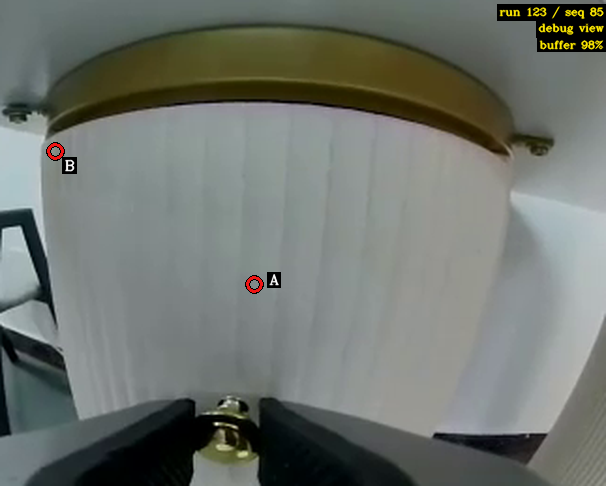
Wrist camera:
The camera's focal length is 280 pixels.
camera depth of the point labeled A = 8.0 cm
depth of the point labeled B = 7.8 cm
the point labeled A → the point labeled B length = 9.1 cm
